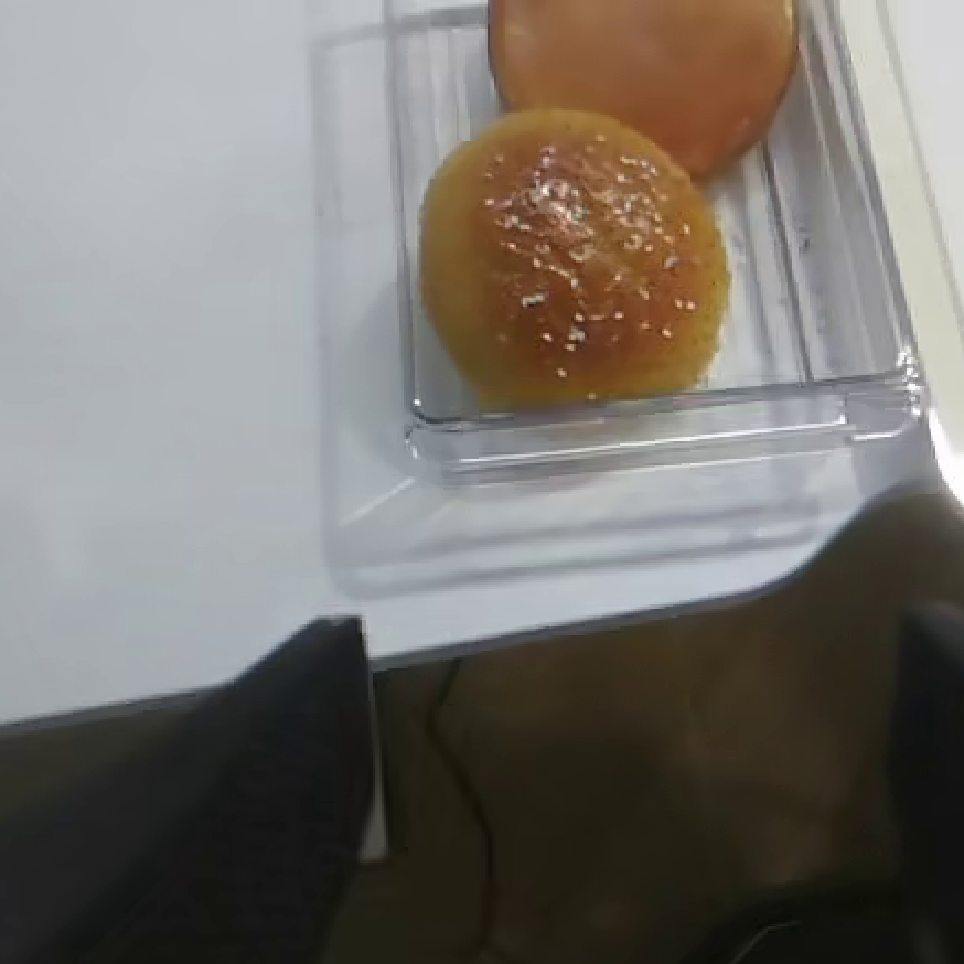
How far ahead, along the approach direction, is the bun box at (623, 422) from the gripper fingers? 16.4 centimeters
